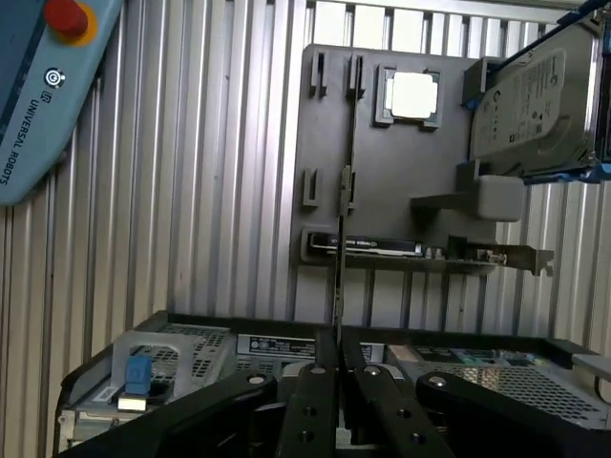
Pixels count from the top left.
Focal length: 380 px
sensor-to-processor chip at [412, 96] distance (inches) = 14.1
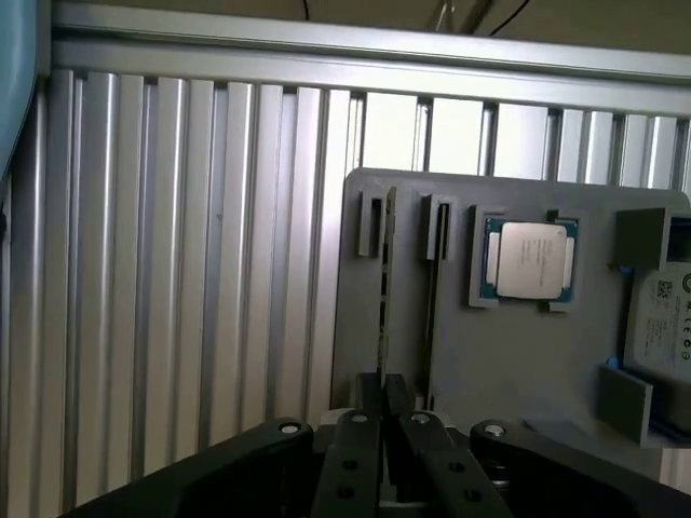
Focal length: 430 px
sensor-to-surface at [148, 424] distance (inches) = 10.0
